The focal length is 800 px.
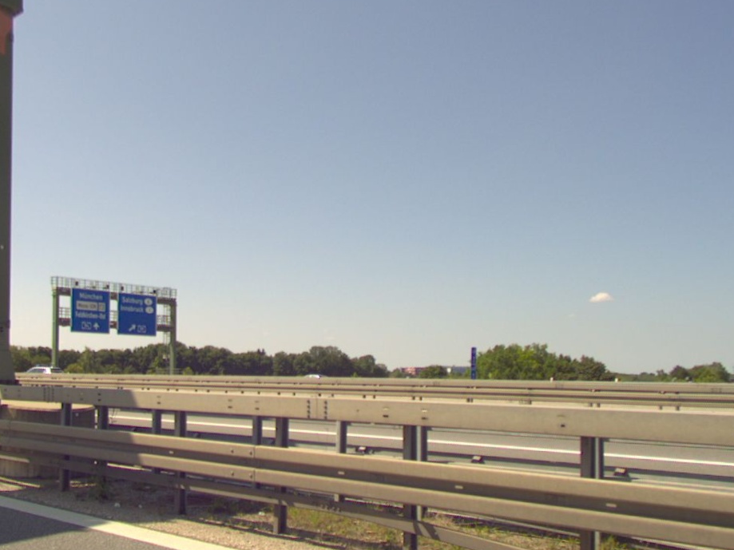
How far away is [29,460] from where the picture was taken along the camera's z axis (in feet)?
29.7

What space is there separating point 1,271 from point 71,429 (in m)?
4.46

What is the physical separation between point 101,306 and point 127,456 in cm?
7288

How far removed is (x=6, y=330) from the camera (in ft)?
37.3

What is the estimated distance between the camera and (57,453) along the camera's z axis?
26.8 feet

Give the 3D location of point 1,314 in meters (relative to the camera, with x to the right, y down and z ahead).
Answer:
(-5.57, 0.55, 11.34)

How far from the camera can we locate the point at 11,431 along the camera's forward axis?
877 centimetres

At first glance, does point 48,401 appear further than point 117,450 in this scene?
Yes

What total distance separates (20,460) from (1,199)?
4.38 metres

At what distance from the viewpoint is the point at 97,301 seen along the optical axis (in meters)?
75.7

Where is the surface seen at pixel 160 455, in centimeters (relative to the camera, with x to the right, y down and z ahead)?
(-197, 165, 724)

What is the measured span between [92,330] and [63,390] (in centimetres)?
7055

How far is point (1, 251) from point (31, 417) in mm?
3011

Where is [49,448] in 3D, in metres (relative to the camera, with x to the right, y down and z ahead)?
(-3.51, 1.84, 8.21)

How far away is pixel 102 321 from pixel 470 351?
36371mm

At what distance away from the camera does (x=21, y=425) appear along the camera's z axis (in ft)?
28.1

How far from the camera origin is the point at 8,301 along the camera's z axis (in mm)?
11464

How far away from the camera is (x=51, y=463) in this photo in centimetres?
878

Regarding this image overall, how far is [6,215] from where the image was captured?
11.5 metres
